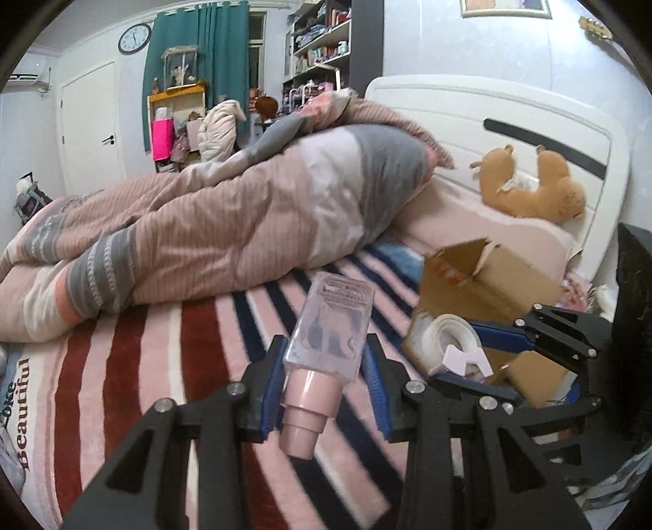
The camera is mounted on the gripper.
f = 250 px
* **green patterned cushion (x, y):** no green patterned cushion in this image
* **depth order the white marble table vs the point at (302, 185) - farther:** no white marble table in this image
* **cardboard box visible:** yes
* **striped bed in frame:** yes
